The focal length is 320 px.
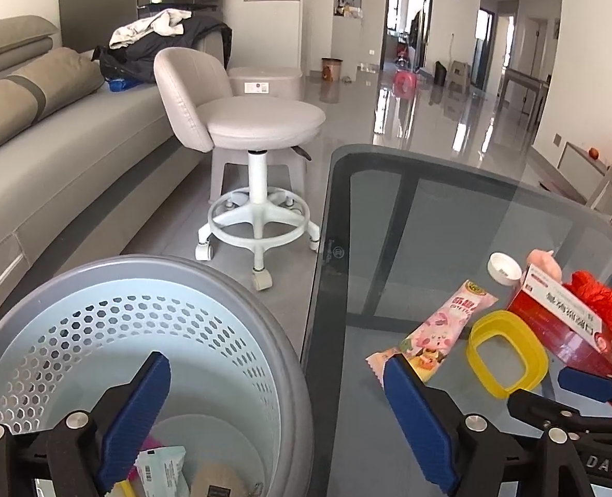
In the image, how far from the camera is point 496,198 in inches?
18.55

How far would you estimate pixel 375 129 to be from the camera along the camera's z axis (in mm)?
2256

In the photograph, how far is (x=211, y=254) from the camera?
34.68 inches

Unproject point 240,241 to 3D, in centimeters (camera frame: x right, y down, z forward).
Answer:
(-16.6, -1.8, 79.5)

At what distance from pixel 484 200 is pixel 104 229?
2.480 feet

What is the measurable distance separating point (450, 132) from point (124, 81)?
2.62m

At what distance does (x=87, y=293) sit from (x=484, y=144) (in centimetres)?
312.5

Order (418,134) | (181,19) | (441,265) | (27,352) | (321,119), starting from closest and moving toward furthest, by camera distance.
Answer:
(27,352), (441,265), (321,119), (181,19), (418,134)

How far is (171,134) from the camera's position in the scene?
79.2cm

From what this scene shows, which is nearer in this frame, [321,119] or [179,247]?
[321,119]

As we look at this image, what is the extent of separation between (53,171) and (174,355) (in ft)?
1.31

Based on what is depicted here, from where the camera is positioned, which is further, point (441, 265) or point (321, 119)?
point (321, 119)

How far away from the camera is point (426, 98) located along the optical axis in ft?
11.86

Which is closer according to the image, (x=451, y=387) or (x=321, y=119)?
(x=451, y=387)

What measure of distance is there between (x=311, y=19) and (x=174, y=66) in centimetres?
339.4

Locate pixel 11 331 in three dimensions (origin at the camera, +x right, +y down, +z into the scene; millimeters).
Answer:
(-240, 63, 168)

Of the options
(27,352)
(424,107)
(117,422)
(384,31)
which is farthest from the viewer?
(384,31)

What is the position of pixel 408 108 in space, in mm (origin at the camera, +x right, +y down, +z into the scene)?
(1101, -1481, 3009)

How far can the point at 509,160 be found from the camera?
230.6 cm

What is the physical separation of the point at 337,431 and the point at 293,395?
0.05 m

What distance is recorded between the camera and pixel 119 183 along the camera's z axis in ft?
2.10

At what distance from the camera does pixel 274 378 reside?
16.4cm

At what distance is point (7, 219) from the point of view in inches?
12.19
